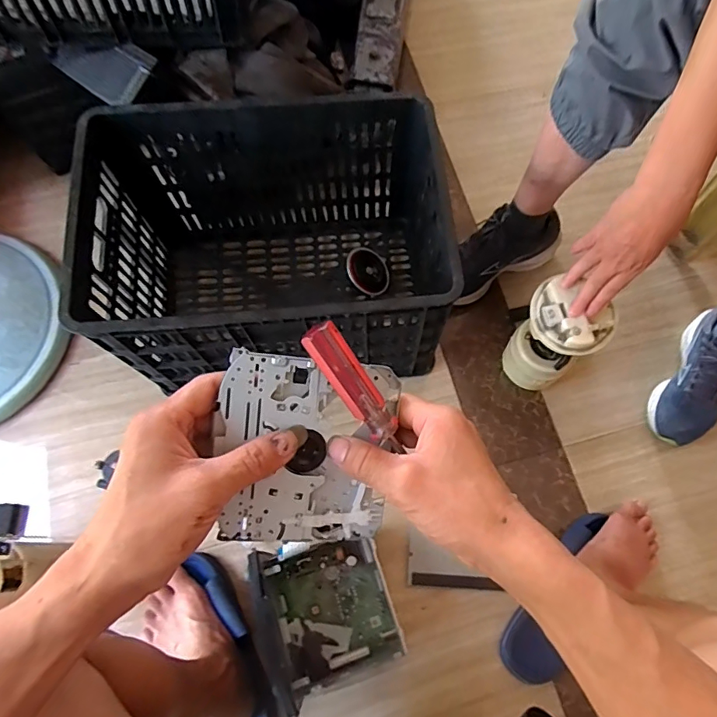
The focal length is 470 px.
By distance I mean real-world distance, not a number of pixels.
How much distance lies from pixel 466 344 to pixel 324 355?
0.617 m

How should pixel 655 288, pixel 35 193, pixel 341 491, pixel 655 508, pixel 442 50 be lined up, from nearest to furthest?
pixel 341 491 → pixel 655 508 → pixel 655 288 → pixel 35 193 → pixel 442 50

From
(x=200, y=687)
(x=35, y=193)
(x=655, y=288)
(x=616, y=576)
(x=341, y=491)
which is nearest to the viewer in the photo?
(x=341, y=491)

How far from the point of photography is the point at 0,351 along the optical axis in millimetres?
836

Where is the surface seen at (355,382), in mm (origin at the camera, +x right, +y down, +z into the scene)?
(-1, 17, 298)

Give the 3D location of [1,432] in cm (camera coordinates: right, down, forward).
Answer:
(-58.9, 13.0, 82.9)

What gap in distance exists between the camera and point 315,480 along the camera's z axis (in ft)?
1.035

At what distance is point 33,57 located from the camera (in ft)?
2.745

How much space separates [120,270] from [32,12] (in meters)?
0.368

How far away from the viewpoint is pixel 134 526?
0.816 feet

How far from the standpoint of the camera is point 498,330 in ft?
2.856

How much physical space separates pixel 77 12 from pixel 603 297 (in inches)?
32.74

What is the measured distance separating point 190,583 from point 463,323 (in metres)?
0.621

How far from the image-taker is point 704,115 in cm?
43.3

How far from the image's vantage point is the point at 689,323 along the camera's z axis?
2.778 feet

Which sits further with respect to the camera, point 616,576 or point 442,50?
point 442,50

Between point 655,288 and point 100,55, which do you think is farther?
point 655,288

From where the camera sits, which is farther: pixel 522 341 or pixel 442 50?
pixel 442 50

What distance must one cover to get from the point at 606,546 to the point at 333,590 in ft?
1.366

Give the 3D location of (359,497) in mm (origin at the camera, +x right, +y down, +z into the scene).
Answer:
(2, 98, 322)

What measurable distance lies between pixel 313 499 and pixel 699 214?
89.1cm

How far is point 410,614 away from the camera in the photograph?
2.286 feet

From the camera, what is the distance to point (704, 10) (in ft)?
1.407
